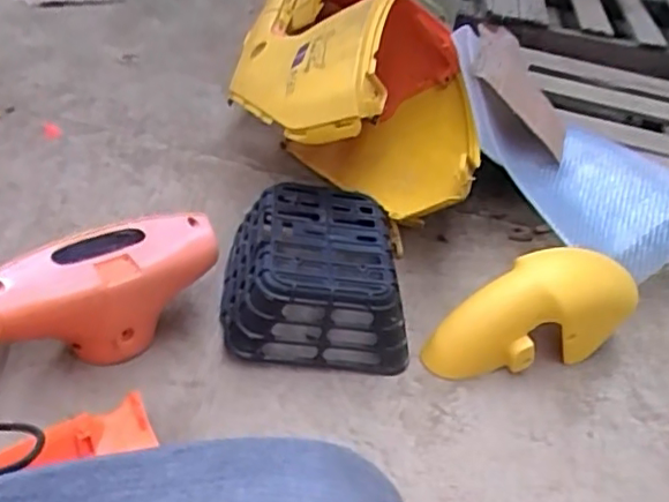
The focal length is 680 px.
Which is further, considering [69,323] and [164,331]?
[164,331]

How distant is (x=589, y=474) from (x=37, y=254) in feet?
2.472

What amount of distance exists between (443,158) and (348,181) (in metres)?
0.229

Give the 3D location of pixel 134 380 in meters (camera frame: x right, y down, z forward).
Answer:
(-0.270, 0.174, 0.924)

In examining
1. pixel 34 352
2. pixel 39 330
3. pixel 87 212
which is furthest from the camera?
pixel 87 212

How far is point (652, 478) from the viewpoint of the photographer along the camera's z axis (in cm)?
87.9

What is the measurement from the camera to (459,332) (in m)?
0.976

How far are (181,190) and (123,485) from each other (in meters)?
1.056

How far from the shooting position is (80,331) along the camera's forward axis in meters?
0.882

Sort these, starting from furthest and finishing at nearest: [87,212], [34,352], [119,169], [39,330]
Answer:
1. [119,169]
2. [87,212]
3. [34,352]
4. [39,330]

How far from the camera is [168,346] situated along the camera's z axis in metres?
0.973

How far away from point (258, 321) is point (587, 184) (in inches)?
25.91

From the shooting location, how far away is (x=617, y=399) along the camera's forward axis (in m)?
0.977

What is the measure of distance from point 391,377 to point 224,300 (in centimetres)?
28.4

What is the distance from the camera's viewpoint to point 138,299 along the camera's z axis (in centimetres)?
88.8

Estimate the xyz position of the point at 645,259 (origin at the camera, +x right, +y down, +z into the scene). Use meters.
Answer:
(0.526, 0.014, 1.147)

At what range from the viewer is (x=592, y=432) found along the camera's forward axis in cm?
92.2

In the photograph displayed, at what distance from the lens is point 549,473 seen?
2.832 feet

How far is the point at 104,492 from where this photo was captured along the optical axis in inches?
11.23

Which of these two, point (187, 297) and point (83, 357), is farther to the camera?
point (187, 297)

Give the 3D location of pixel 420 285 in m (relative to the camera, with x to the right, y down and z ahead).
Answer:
(0.152, 0.061, 1.204)

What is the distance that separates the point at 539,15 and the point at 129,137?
3.529ft
